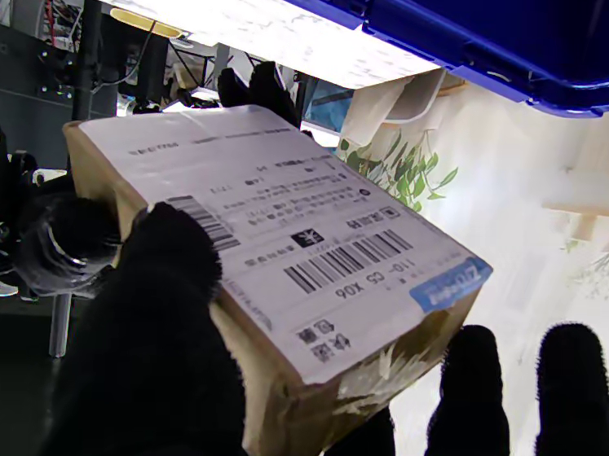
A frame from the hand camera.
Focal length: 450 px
Operator: How far does the printed shipping label at (299, 244) lie from the point of view of this shot?
a: 24.3 cm
b: 13.0 cm
c: 7.0 cm
Robot: b
Operator: I'm checking: pixel (302, 288) further than 6 cm from the camera?
a: No
b: Yes
Robot: b
Operator: Of pixel (403, 185) and pixel (520, 209), which is a longer way from the camera?
a: pixel (520, 209)
b: pixel (403, 185)
Robot: b
Operator: Can you tell if pixel (522, 378) is more than 40 cm away from the camera?
a: No
b: Yes
Robot: b
Operator: depth from camera for pixel (5, 391)
a: 48.0 cm
b: 95.6 cm
c: 378.1 cm
d: 190.1 cm
Robot: c
Operator: How much distance lies between the printed shipping label at (299, 244) and pixel (302, 288), point to point? Measure in cm.
Robot: 1.7 cm
